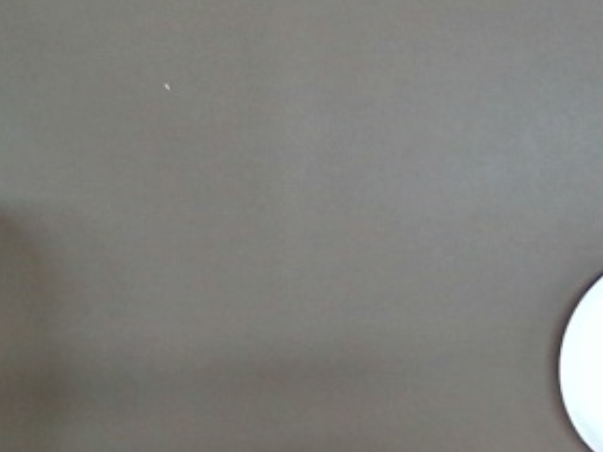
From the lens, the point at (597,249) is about 61.4 cm away.
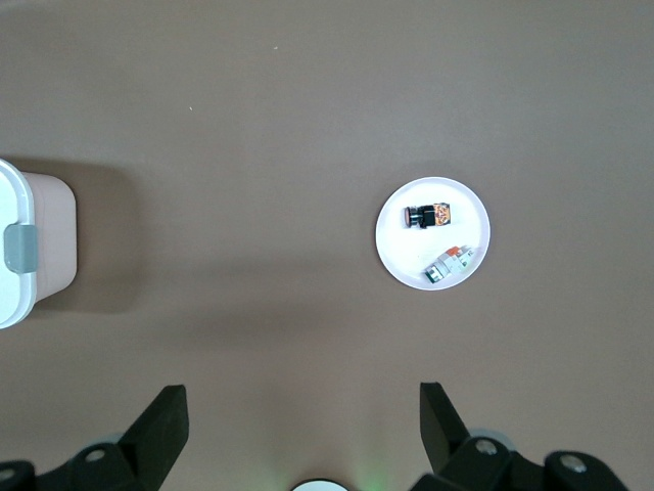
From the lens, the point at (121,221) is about 66.8 cm away.
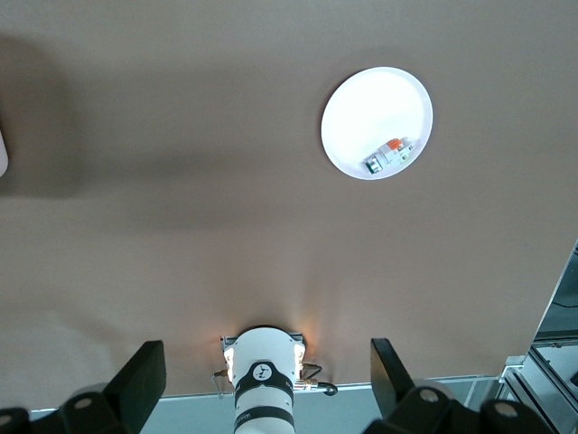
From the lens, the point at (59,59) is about 51.0 cm away.
